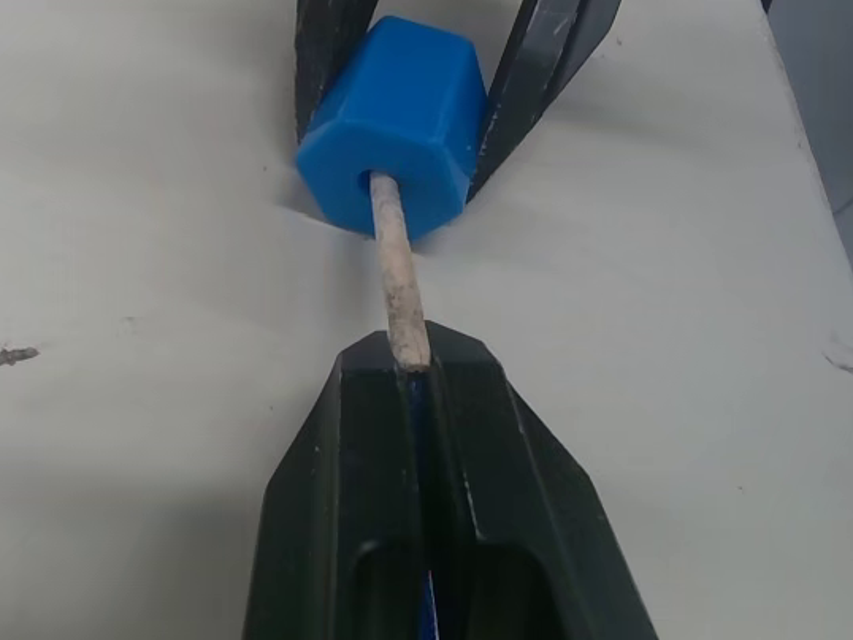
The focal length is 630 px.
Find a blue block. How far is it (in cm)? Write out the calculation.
Position in the image: (400, 116)
Endpoints: (320, 107), (476, 153)
Size in pixels = sqrt((476 - 320)^2 + (153 - 107)^2) = 163 px
True size: about 3.0 cm
Depth = focal length * true size / size in pixels = 630 * 3.0 / 163 = 11.6 cm
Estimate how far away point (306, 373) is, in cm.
10.8
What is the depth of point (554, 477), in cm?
6.4
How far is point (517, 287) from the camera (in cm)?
12.4
